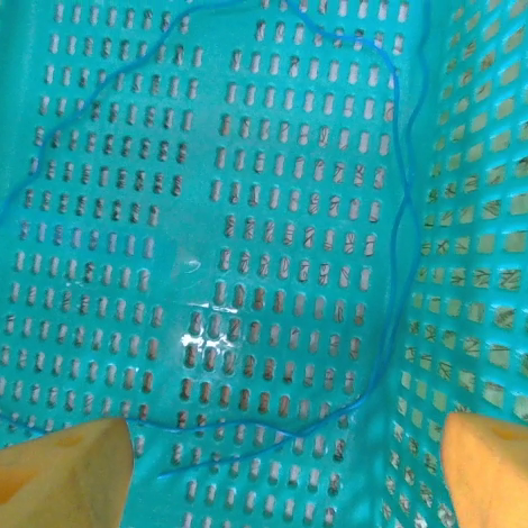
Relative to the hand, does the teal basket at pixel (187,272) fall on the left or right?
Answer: Left.
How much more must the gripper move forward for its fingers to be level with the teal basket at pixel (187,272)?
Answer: 11.1 centimeters.
